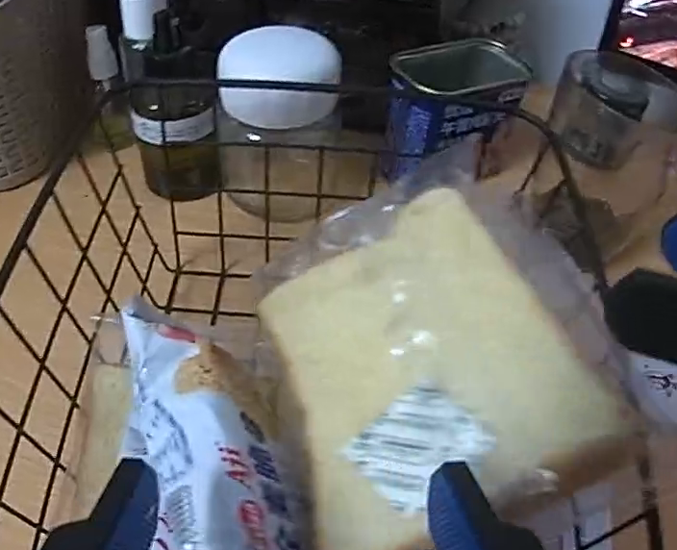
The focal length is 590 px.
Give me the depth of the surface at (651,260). Approx. 38.3 centimeters.
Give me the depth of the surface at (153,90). Approx. 32.7 centimeters.
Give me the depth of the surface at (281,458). Approx. 15.8 centimeters.
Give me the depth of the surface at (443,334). Approx. 16.4 centimeters.
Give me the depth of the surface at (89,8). Approx. 36.6 centimeters.
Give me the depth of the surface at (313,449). Approx. 16.1 centimeters.
